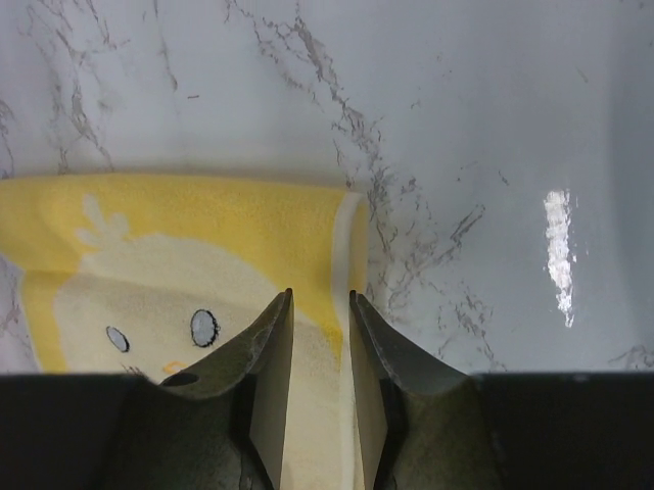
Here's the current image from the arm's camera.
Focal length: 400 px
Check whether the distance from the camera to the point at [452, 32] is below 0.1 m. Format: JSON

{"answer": false}

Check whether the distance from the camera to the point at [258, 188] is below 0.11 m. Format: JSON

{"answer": false}

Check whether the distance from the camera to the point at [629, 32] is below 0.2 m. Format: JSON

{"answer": true}

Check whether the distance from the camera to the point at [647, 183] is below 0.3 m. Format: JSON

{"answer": true}

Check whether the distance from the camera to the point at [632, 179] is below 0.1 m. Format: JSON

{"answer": false}

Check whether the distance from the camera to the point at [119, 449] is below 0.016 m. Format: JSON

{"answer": false}

